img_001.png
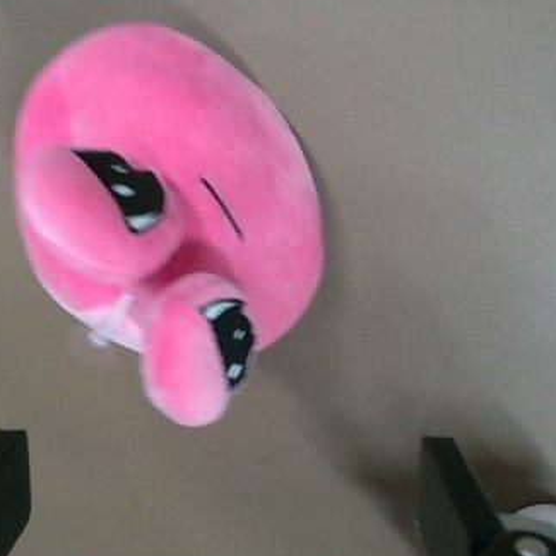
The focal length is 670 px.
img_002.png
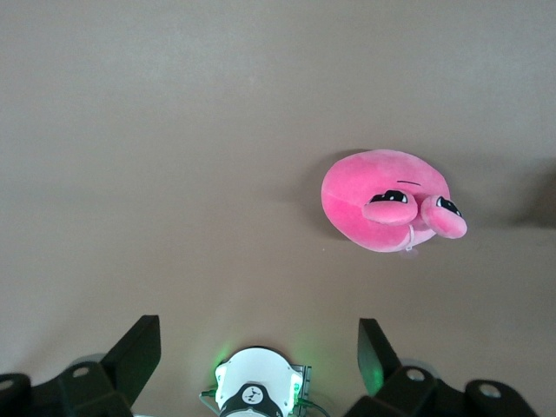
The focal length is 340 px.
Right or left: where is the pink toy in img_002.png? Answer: right
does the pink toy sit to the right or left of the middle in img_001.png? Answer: left
